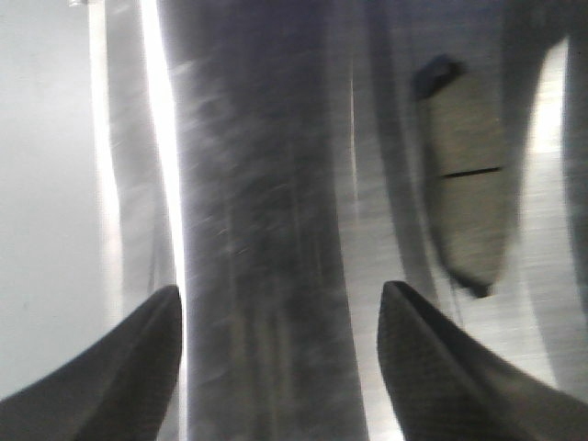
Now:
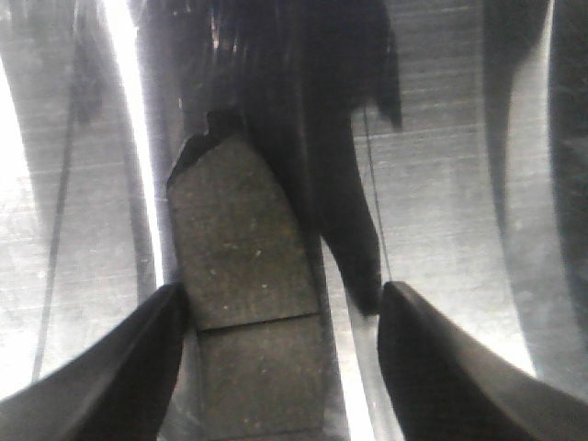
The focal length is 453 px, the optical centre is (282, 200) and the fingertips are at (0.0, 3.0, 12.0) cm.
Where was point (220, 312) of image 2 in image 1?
[454, 165]
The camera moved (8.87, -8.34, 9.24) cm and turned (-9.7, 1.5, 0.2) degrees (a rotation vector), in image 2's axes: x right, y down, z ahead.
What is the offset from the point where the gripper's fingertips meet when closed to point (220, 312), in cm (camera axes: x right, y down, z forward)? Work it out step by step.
Match in image 1: (454, 165)
Lens distortion: small
Corrected for the turn = (454, 165) rotated by (9.7, -1.5, -0.2) degrees = (445, 86)
Parallax in y = 86 - 312 = -226 px
Pixels from centre = 86 - 200 = -114 px
Depth = (focal length * move down - pixels from centre * move ahead) / parallax = (453 * (-8.34) - (-114) * 9.24) / (-226) = (-3778.02 - (-1053.36)) / (-226) = -2724.66 / (-226) = 12.1 cm
Right of the camera = (x - centre x) * depth / focal length = (220 - 282) * 12.1 / 453 = -1.7 cm
Down from the camera = (y - centre y) * depth / focal length = (312 - 200) * 12.1 / 453 = 3.0 cm
From the fingertips = (right, down, depth) - fingertips = (-1.7, 3.0, 12.1) - (0.0, 3.0, 12.0) = (-1.7, 0.0, 0.1) cm
Would closing now pinch that exact spot? yes
